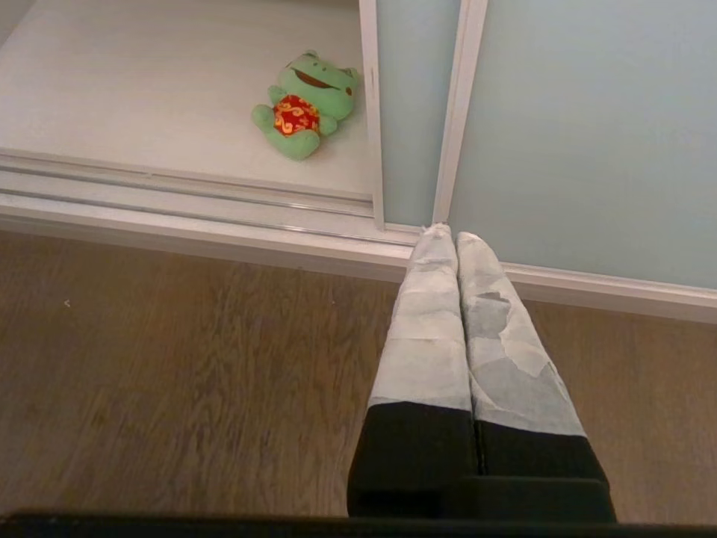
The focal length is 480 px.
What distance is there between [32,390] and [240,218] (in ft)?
1.23

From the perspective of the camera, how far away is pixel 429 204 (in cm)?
64.6

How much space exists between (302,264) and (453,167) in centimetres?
34.1

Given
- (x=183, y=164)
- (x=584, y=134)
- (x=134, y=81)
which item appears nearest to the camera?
(x=584, y=134)

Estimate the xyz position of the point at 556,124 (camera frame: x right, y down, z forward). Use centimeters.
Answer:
(18.7, -13.6, 43.8)

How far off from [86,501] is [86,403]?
135mm

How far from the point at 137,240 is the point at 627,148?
712 millimetres

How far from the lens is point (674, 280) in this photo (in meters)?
0.63

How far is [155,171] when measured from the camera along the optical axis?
792 millimetres

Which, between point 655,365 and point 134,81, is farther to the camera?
point 134,81

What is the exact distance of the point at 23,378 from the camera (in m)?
0.73

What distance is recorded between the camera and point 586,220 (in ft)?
1.81

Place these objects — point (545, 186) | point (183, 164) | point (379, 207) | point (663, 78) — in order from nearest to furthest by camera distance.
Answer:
point (663, 78)
point (545, 186)
point (379, 207)
point (183, 164)

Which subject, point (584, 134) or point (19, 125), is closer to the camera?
point (584, 134)

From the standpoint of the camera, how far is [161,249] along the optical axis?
0.81m

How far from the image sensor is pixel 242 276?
2.570 feet

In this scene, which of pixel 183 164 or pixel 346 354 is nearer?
pixel 346 354

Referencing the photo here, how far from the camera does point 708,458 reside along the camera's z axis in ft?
2.06

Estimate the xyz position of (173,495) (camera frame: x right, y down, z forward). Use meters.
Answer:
(-0.239, 0.295, 0.651)

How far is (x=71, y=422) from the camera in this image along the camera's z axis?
27.60 inches

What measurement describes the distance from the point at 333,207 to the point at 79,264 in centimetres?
41.7

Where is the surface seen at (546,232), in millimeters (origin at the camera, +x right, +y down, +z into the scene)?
(237, -45, 588)

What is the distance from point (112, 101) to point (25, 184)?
7.47 inches
